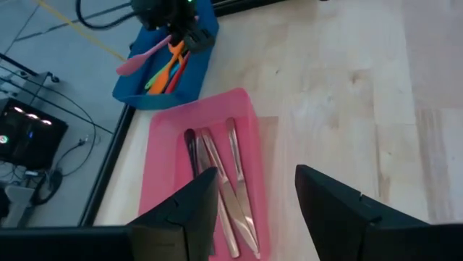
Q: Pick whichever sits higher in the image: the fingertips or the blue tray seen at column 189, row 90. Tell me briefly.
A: The blue tray seen at column 189, row 90 is higher in the image.
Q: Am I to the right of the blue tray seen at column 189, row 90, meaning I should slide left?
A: Yep.
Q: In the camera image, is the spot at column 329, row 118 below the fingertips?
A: Nope.
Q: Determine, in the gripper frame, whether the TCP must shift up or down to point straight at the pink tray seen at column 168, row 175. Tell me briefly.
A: You'd move down.
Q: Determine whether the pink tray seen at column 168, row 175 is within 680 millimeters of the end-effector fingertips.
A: Yep.
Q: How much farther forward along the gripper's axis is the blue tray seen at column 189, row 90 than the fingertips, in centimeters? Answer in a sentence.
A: The gripper's remaining advance to be level with the blue tray seen at column 189, row 90 is 35.6 centimeters.
